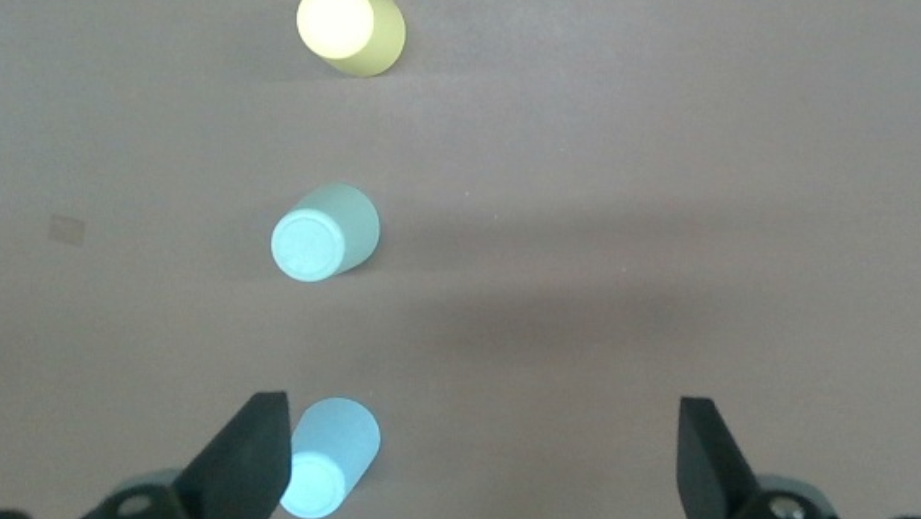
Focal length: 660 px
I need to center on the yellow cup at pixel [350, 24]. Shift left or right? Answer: left
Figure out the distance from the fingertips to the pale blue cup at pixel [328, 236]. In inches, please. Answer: 14.1 inches
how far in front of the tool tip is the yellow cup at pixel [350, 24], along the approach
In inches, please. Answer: 12.8 inches
